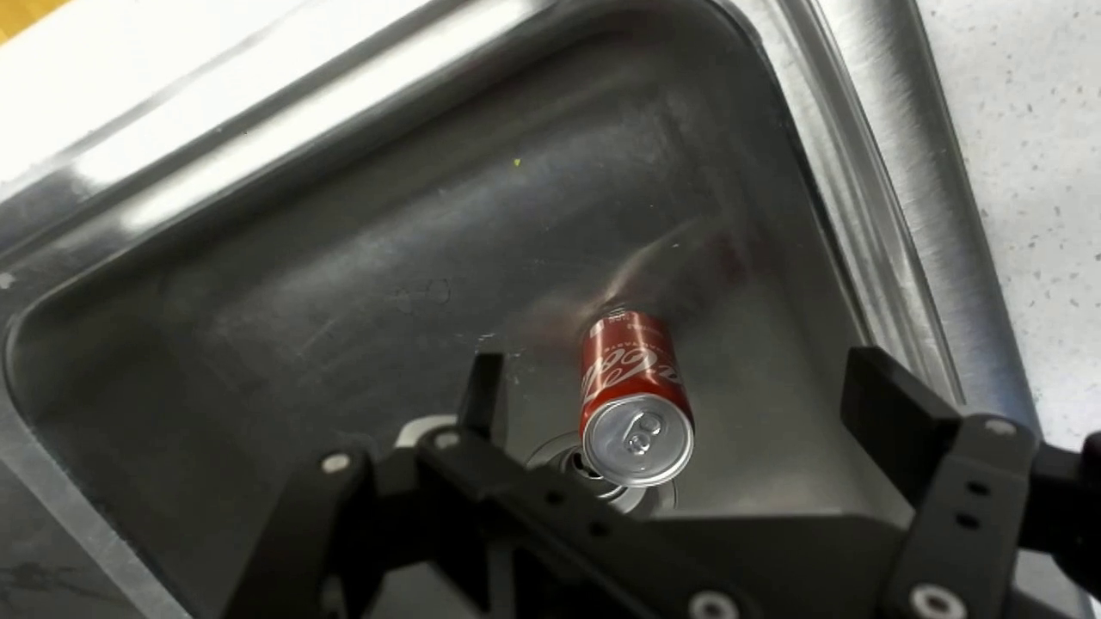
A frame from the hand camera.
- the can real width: 2.1 inches
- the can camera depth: 12.6 inches
